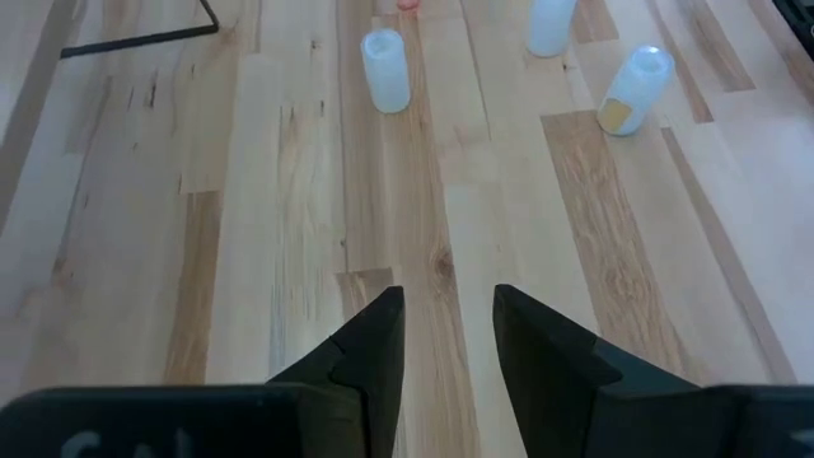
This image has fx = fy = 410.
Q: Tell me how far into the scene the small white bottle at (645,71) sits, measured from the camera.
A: 284 millimetres
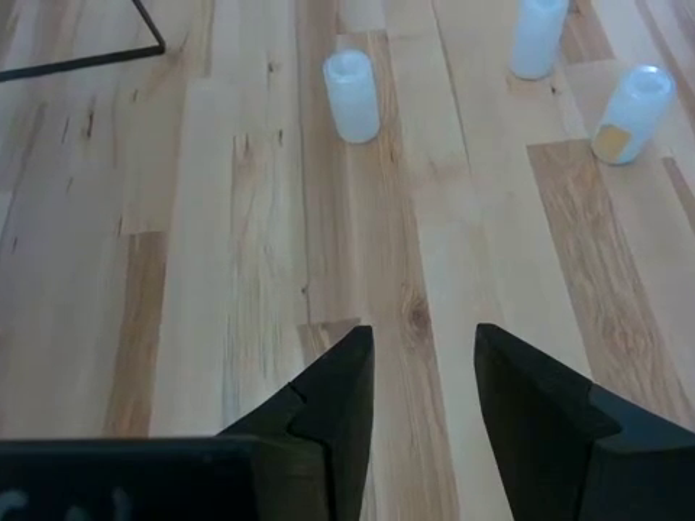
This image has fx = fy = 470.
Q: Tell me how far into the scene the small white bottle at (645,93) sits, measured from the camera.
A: 282 millimetres
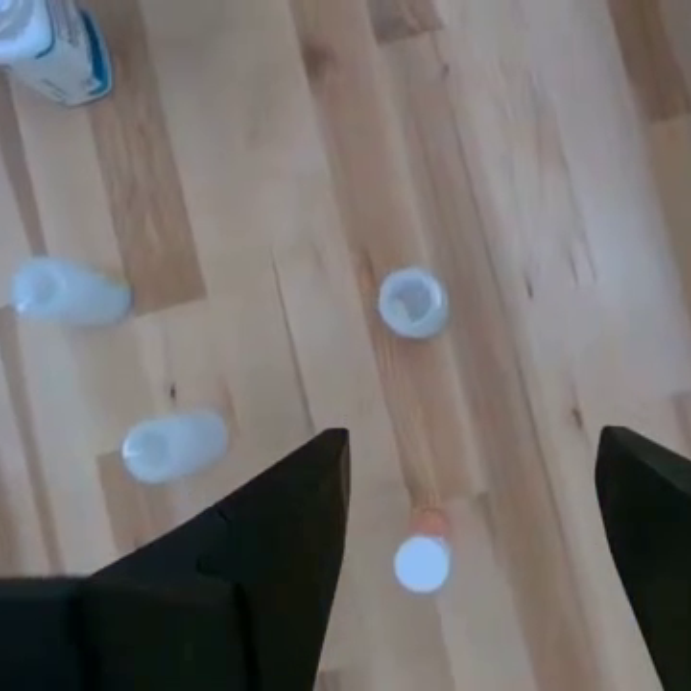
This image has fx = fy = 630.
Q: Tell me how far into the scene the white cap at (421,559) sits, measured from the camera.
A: 291 millimetres
